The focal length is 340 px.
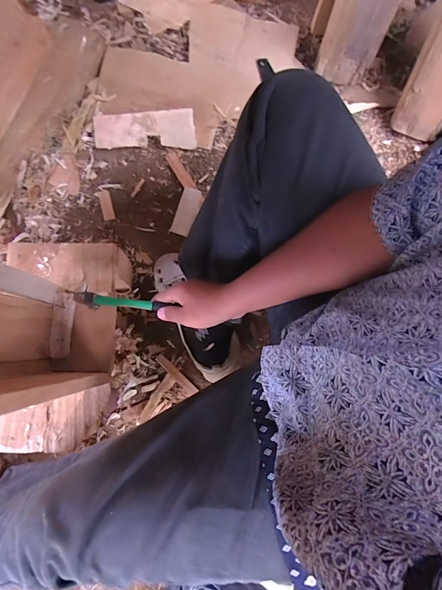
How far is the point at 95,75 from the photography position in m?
0.85

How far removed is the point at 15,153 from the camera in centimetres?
76.7

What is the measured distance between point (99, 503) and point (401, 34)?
3.816 feet

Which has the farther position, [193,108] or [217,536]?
[193,108]

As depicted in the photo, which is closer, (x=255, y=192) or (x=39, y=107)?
(x=255, y=192)

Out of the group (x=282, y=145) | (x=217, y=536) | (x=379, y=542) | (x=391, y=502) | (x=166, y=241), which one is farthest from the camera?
(x=166, y=241)

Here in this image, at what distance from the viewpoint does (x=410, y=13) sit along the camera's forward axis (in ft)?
2.95

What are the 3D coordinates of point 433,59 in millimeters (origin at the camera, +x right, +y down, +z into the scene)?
(429, -475, 679)

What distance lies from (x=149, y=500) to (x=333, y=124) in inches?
19.42

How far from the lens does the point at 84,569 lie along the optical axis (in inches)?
14.61

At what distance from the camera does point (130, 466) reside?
396 mm

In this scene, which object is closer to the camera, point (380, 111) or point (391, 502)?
point (391, 502)

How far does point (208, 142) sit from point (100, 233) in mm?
336

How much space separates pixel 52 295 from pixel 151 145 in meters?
0.45

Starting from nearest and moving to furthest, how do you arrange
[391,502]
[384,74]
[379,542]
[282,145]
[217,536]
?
[379,542], [391,502], [217,536], [282,145], [384,74]

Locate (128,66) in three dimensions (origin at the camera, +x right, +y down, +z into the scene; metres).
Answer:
(-0.229, -0.565, 0.836)

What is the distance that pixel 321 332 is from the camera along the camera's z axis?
344 mm

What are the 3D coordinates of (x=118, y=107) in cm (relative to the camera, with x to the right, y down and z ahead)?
(-25.0, -45.5, 81.9)

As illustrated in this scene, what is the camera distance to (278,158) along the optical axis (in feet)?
1.39

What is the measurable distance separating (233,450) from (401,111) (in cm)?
82.5

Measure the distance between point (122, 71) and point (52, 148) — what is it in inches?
10.20

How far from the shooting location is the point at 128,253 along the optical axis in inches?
30.19

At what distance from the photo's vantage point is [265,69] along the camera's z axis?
32.18 inches
